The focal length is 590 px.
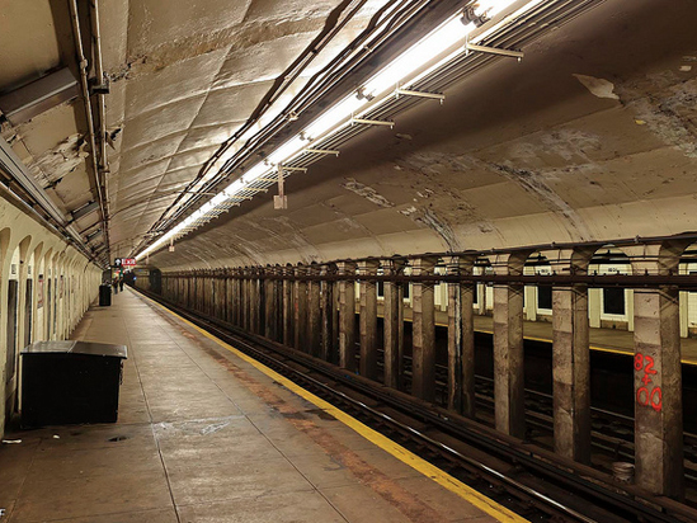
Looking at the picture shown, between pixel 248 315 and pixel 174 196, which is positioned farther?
pixel 248 315

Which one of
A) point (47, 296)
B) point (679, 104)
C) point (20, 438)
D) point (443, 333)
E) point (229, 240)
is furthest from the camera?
point (229, 240)

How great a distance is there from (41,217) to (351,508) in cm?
540

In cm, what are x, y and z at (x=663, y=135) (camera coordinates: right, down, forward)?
(277, -111, 515)

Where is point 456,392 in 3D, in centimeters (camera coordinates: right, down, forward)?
(172, 210, 934)

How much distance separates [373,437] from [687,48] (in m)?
4.46

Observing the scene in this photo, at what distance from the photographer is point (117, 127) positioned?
235 inches

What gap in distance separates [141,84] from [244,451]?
11.3ft

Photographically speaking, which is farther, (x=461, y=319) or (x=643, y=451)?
(x=461, y=319)

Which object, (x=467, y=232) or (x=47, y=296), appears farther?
(x=47, y=296)

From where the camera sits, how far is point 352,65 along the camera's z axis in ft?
16.5

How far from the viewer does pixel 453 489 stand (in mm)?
4673

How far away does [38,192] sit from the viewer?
20.7ft

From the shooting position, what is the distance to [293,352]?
15.8 m

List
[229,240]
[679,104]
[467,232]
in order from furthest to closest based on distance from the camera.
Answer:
[229,240]
[467,232]
[679,104]

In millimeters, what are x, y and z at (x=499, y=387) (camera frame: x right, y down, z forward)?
(2147, 1795, 8321)

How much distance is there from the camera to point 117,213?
13.3 m

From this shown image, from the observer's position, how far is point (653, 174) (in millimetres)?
5693

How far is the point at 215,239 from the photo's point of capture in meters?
20.8

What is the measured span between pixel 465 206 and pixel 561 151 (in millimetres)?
2270

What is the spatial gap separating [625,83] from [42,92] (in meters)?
4.43

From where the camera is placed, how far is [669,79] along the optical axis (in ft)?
14.9

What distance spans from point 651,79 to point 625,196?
180 centimetres
